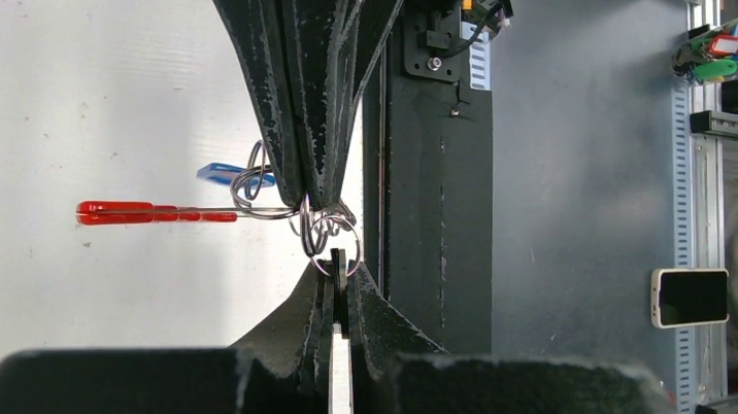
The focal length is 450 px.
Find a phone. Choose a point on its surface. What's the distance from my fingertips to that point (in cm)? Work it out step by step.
Where the fingertips would meet: pixel (342, 271), depth ≈ 14.9 cm
Phone: pixel (689, 289), depth ≈ 62.2 cm
Ahead = object depth − fingertip depth = 62.2 − 14.9 = 47.3 cm
Right of the fingertips ≈ 48.3 cm
Down from the fingertips ≈ 8.6 cm
Straight-line distance = √(ahead² + right² + down²) = √(47.3² + 48.3² + 8.6²) = 68.1 cm
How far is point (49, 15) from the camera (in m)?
0.33
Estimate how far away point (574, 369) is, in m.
0.03
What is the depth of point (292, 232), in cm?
39.5
